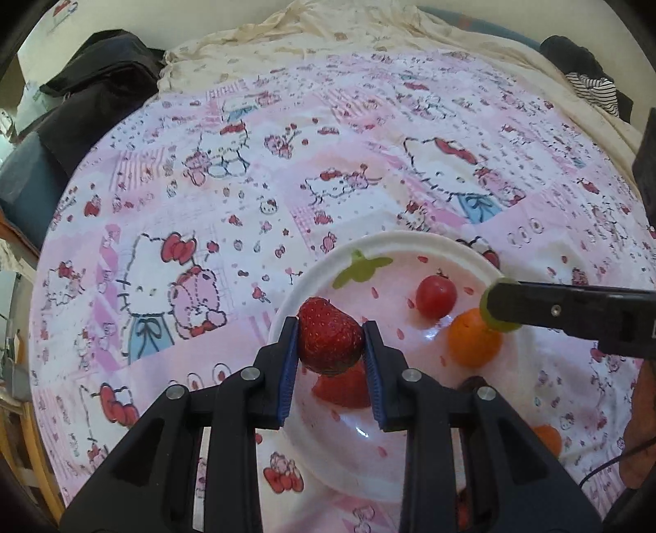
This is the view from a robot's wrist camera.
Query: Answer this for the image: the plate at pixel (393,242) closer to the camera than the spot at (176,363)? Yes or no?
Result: no
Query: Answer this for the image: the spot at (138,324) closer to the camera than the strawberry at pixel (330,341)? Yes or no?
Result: no
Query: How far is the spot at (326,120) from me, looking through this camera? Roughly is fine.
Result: approx. 31 centimetres
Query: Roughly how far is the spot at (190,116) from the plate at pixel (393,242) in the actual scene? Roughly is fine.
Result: approx. 45 centimetres
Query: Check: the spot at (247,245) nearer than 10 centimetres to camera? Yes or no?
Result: no
